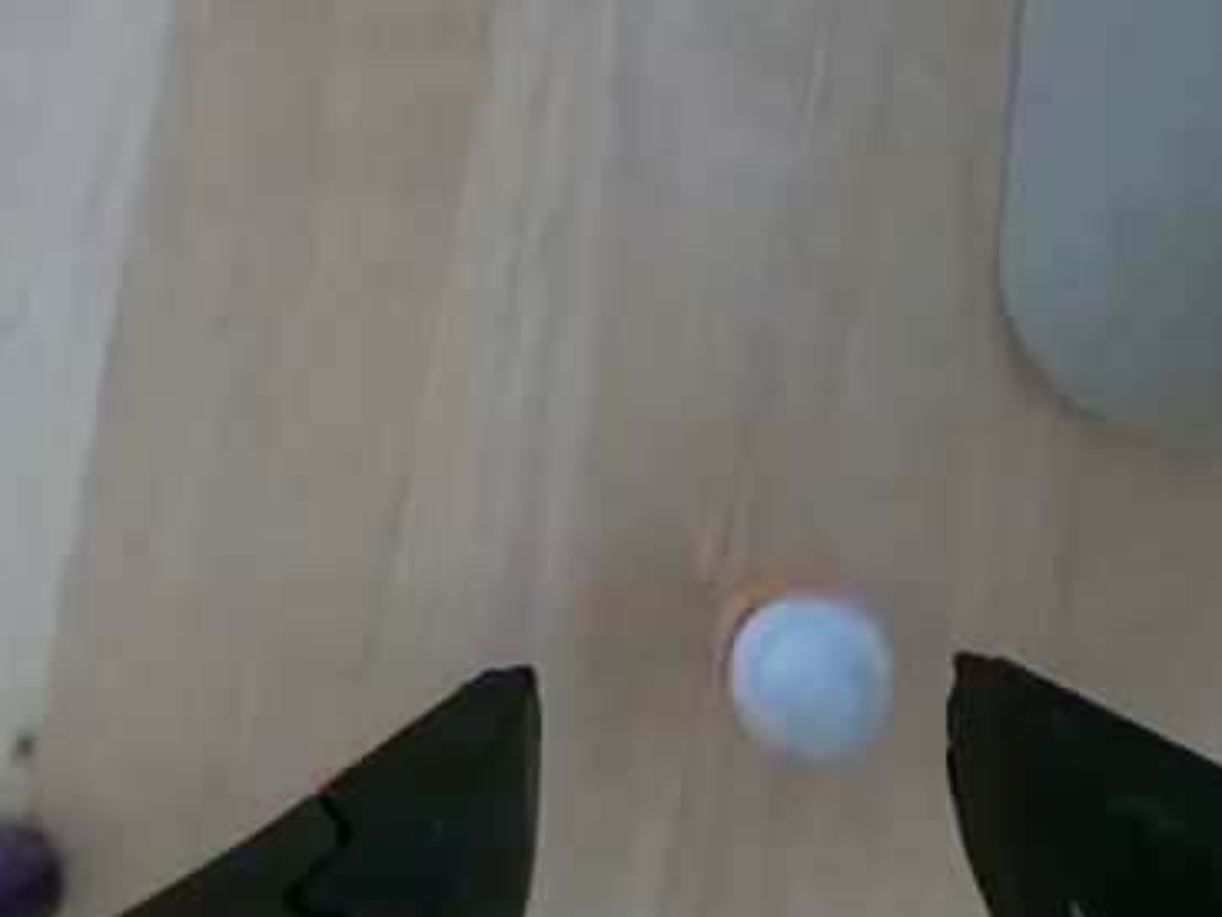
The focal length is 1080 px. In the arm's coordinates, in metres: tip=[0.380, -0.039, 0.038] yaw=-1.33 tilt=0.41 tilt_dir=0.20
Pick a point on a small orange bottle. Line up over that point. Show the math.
Small orange bottle: pixel (808, 672)
Where the gripper would land: (726, 675)
Gap right in the picture ≈ 0.008 m
Gap up in the picture ≈ 0.000 m
Picture right, in the arm's axes = (cos(yaw), sin(yaw)) = (cos(-1.33), sin(-1.33)) = (0.238, -0.971)
Picture up, in the arm's axes = (-sin(yaw), cos(yaw)) = (0.971, 0.238)
Move = gap right × picture right + gap up × picture up = 0.008 × (0.238, -0.971) + 0.000 × (0.971, 0.238) = (0.002, -0.008) m
New position = tip + move = (0.380, -0.039) + (0.002, -0.008) = (0.382, -0.047) m
Distance to move = √(0.002² + (-0.008)²) = 0.008 m
Lined up before the move (within 0.02 m)? 0.008 < 0.02, so yes
